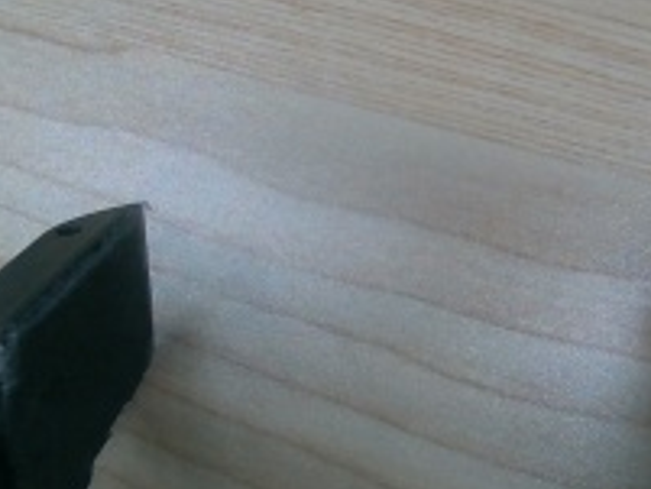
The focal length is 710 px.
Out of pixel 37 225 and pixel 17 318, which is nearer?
pixel 17 318

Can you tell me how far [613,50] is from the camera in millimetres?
126

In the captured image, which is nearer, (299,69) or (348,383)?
(348,383)

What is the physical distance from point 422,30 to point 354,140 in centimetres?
2.8

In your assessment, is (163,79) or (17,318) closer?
(17,318)

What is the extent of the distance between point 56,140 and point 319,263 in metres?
0.051

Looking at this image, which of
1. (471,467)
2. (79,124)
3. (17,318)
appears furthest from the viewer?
(79,124)

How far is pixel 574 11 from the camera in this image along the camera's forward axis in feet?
0.426

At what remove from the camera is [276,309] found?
109 millimetres

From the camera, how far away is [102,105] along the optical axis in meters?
0.126

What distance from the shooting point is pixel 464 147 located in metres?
0.119

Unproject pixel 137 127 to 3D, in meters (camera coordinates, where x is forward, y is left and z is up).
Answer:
(0.124, 0.032, 0.020)

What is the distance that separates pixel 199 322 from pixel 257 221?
19 mm

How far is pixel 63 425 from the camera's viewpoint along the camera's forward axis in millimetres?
72

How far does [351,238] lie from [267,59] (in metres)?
0.039

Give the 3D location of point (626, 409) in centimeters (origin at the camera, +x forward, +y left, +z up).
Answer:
(10.0, -4.3, -2.4)

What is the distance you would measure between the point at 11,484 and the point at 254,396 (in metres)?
0.042

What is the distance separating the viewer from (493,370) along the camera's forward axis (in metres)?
0.103

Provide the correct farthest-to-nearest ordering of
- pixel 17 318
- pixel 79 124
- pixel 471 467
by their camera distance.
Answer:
1. pixel 79 124
2. pixel 471 467
3. pixel 17 318

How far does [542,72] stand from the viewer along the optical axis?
12.5 cm

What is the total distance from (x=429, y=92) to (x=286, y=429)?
6.3 cm

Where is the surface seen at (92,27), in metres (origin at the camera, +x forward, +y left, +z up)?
(0.134, 0.044, 0.041)

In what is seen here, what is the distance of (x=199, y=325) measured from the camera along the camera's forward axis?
10.8cm
